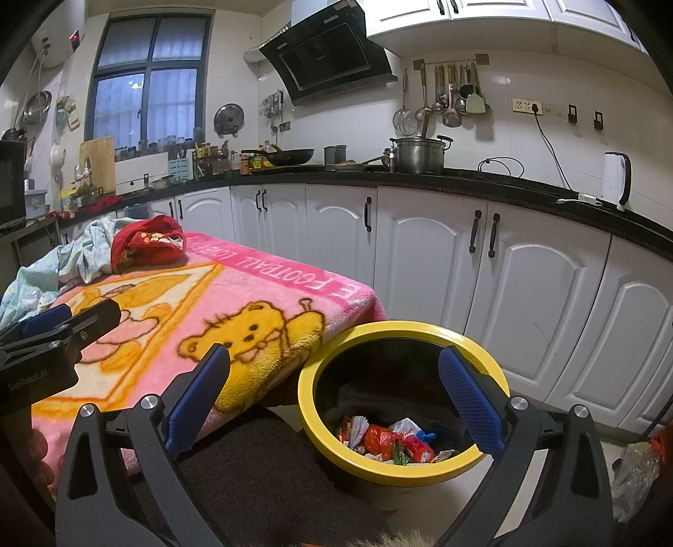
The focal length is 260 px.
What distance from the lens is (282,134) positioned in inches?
75.75

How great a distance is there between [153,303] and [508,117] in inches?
56.64

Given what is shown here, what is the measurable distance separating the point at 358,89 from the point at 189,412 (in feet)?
5.773

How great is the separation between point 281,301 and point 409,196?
58.8 centimetres

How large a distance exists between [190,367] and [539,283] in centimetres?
79.8

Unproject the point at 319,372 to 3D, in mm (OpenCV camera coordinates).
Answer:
(-20, 127, 327)

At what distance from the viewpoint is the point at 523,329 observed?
2.023 ft

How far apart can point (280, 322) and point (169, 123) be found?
237.8cm

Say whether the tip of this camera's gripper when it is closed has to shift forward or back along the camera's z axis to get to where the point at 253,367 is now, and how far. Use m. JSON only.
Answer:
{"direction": "forward", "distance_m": 0.131}

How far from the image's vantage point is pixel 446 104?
998 mm

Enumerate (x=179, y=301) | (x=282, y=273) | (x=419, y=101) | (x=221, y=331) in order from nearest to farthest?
(x=221, y=331) → (x=179, y=301) → (x=282, y=273) → (x=419, y=101)

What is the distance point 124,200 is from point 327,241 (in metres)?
1.270

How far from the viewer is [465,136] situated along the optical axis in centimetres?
101.1

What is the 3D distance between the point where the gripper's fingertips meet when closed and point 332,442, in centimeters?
15.0

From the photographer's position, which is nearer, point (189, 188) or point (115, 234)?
point (115, 234)

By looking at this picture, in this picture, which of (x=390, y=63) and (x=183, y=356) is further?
(x=390, y=63)

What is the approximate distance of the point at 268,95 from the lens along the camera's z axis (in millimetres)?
1894

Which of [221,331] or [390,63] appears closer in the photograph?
[221,331]

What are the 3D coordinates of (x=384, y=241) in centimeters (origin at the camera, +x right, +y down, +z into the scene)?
(18.0, -12.4, 90.7)

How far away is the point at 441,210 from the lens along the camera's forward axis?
72.0 centimetres

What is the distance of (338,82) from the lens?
1287 millimetres

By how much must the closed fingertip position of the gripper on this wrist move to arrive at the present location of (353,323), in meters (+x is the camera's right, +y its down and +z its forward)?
(0.029, 0.037, 0.271)

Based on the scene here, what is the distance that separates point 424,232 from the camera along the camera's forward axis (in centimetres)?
78.5

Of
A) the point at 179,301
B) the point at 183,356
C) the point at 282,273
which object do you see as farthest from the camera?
the point at 282,273

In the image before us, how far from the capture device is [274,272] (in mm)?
493

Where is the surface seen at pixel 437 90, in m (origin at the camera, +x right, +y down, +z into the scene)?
(0.528, -0.956, 0.994)

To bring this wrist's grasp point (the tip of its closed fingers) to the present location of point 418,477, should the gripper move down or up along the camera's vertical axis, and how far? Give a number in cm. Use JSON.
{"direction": "down", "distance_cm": 14.0}
